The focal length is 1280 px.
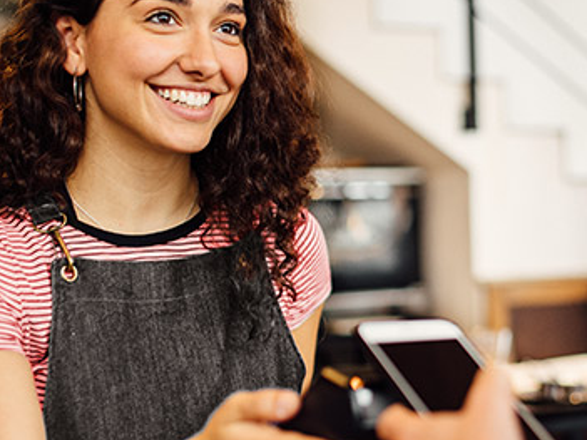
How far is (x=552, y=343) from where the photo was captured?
5054mm

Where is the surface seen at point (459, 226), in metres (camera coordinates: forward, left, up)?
(4.84, -0.63, -0.03)

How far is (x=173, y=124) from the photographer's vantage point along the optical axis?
1.42m

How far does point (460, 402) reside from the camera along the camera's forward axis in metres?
0.99

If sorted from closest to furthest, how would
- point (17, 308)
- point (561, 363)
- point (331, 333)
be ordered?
point (17, 308), point (561, 363), point (331, 333)

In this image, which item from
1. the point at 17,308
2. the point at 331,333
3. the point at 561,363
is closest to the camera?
the point at 17,308

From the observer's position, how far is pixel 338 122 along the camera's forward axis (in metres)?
5.03

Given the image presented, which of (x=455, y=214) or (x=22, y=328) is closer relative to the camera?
(x=22, y=328)

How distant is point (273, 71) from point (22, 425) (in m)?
0.55

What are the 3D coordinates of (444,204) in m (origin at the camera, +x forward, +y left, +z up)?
(4.94, -0.58, 0.06)

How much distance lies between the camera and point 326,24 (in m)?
4.43

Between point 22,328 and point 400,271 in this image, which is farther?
point 400,271

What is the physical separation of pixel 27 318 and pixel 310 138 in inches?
18.6

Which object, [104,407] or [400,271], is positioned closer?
[104,407]

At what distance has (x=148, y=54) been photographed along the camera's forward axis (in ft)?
4.57

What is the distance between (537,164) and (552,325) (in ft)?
2.17

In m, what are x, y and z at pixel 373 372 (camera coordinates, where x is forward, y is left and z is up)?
(1.02, -0.06, -0.12)

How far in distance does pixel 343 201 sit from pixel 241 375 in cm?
327

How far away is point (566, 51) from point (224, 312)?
3724 mm

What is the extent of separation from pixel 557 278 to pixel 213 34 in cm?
372

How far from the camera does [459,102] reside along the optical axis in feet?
15.4

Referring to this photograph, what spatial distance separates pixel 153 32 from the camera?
141 cm

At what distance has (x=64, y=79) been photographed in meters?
1.51
